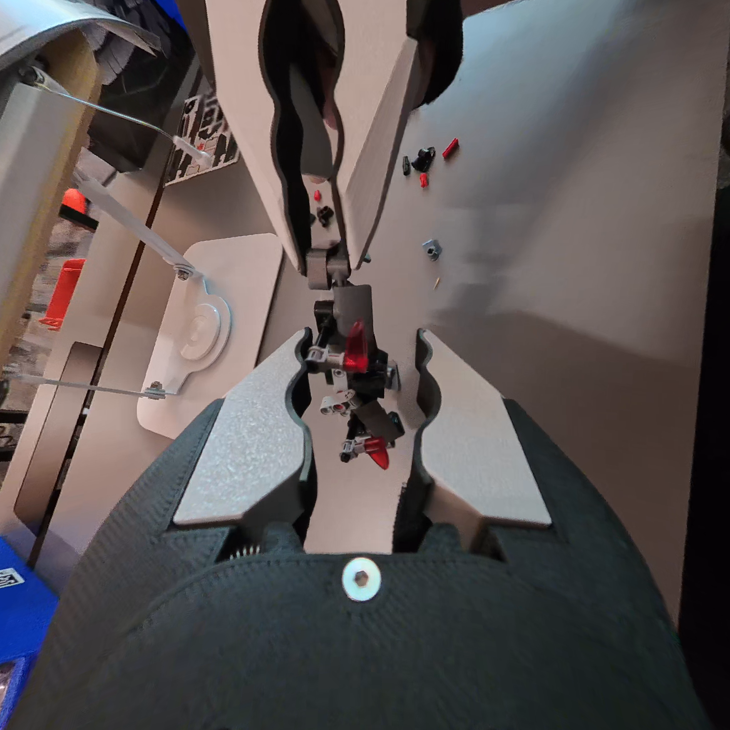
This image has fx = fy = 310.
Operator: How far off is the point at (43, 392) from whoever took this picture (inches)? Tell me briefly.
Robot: I'd estimate 19.1 in.
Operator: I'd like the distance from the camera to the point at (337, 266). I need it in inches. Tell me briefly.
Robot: Approximately 4.5 in.
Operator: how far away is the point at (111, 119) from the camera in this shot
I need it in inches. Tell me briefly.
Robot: The depth is 17.6 in.
